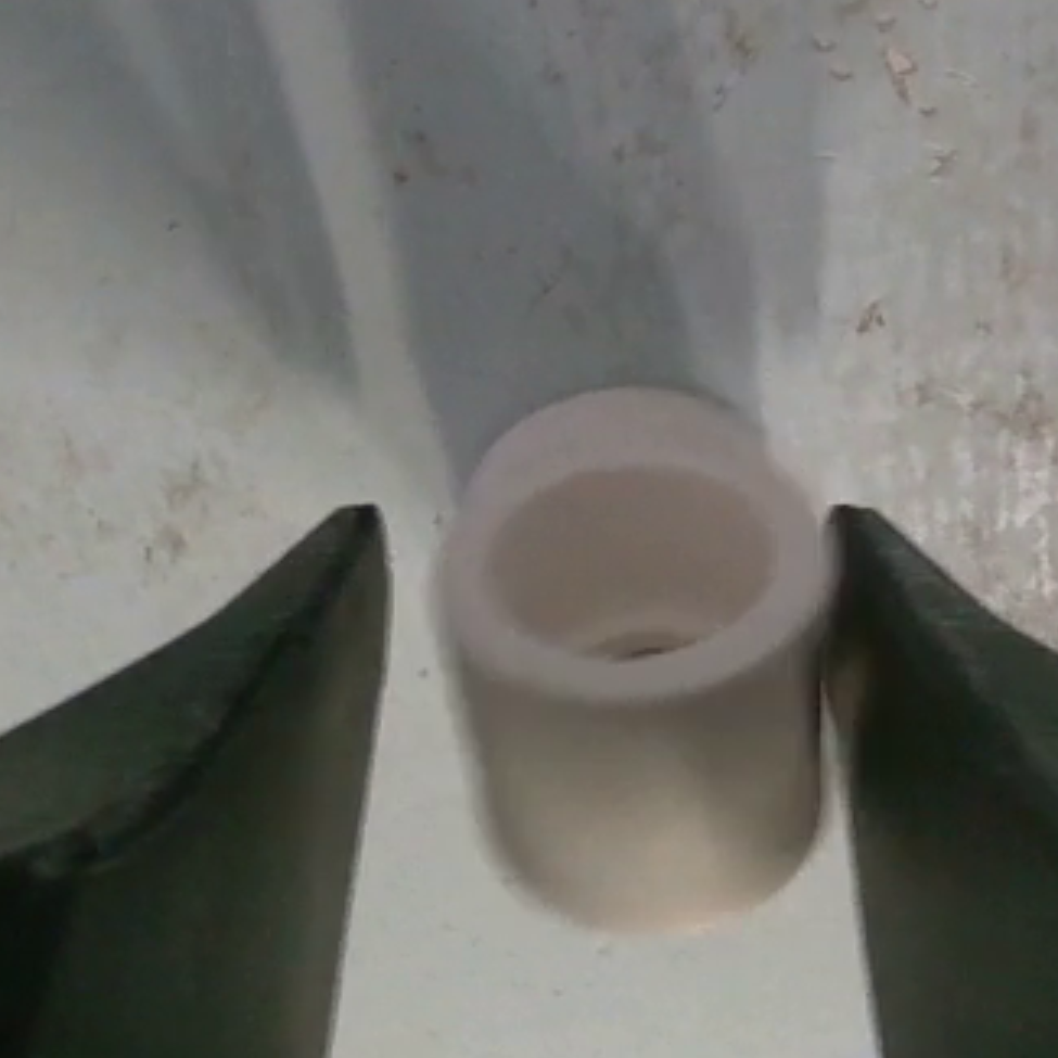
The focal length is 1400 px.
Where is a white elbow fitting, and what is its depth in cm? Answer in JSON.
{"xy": [633, 571], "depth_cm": 14.6}
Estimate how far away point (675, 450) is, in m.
0.150
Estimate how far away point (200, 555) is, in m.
0.167
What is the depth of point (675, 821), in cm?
13.2
